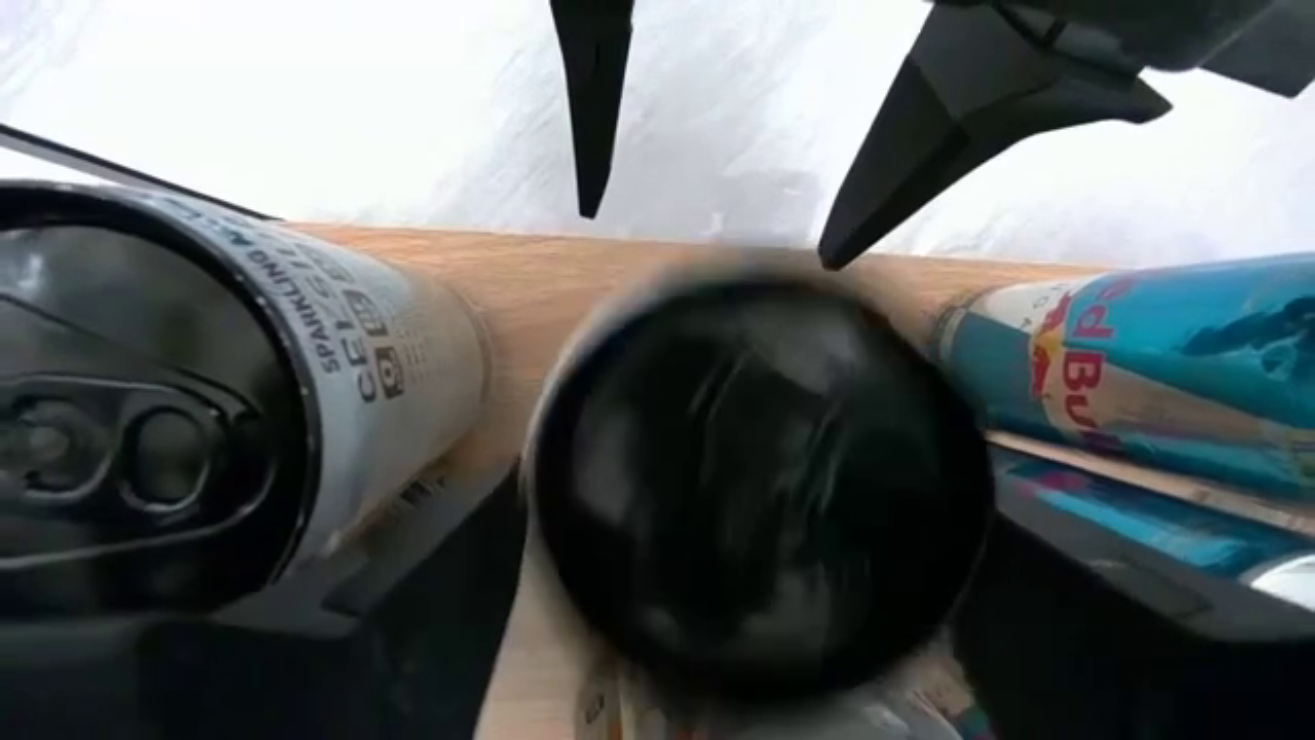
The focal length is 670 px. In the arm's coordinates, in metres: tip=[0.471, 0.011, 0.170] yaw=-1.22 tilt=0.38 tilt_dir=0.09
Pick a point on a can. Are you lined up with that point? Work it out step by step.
Can: pixel (243, 368)
Going straight down, the gripper lands at: (721, 485)
Gap right in the picture ~ -0.059 m
Gap up in the picture ~ 0.018 m
Picture right, in the arm's axes = (cos(yaw), sin(yaw)) = (cos(-1.22), sin(-1.22)) = (0.344, -0.939)
Picture up, in the arm's axes = (-sin(yaw), cos(yaw)) = (0.939, 0.344)
Move = gap right * picture right + gap up * picture up = -0.059 * (0.344, -0.939) + 0.018 * (0.939, 0.344) = (-0.003, 0.062) m
New position = tip + move = (0.471, 0.011) + (-0.003, 0.062) = (0.468, 0.073) m
Distance to move = sqrt((-0.003)**2 + 0.062**2) = 0.062 m
Lined up (within 0.02 m)? 0.062 >= 0.02, so no
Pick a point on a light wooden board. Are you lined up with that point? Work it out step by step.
Light wooden board: pixel (531, 278)
Going straight down, the gripper lands at: (721, 485)
Gap right in the picture ~ -0.041 m
Gap up in the picture ~ 0.050 m
Picture right, in the arm's axes = (cos(yaw), sin(yaw)) = (cos(-1.22), sin(-1.22)) = (0.344, -0.939)
Picture up, in the arm's axes = (-sin(yaw), cos(yaw)) = (0.939, 0.344)
Move = gap right * picture right + gap up * picture up = -0.041 * (0.344, -0.939) + 0.050 * (0.939, 0.344) = (0.033, 0.056) m
New position = tip + move = (0.471, 0.011) + (0.033, 0.056) = (0.504, 0.067) m
Distance to move = sqrt(0.033**2 + 0.056**2) = 0.065 m
Lined up (within 0.02 m)? 0.065 >= 0.02, so no
